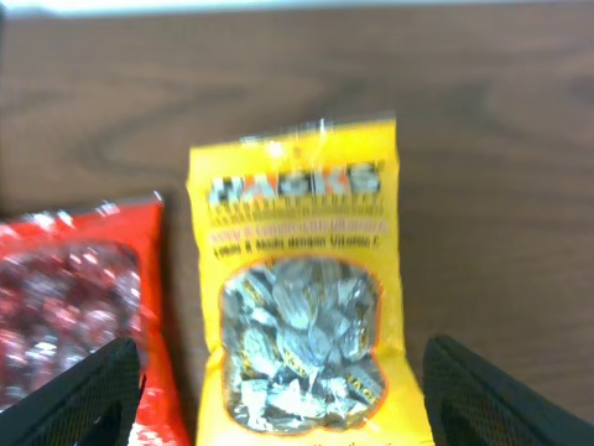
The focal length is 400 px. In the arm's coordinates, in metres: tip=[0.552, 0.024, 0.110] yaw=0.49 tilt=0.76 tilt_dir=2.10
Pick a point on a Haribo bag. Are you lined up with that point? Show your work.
Haribo bag: at (309, 383)
Where the gripper would land if it went straight down: (283, 365)
Offset right in the picture ≈ 0.011 m
Offset up in the picture ≈ -0.007 m
Picture right, in the arm's axes = (cos(yaw), sin(yaw)) = (cos(0.49), sin(0.49)) = (0.882, 0.471)
Picture up, in the arm's axes = (-sin(yaw), cos(yaw)) = (-0.471, 0.882)
Move = offset right × picture right + offset up × picture up = 0.011 × (0.882, 0.471) + (-0.007) × (-0.471, 0.882) = (0.013, -0.001) m
Goal = tip + move = (0.552, 0.024) + (0.013, -0.001) = (0.565, 0.023) m
Length of the move = √(0.013² + (-0.001)²) = 0.013 m
Lined up (within 0.02 m)? 0.013 < 0.02, so yes
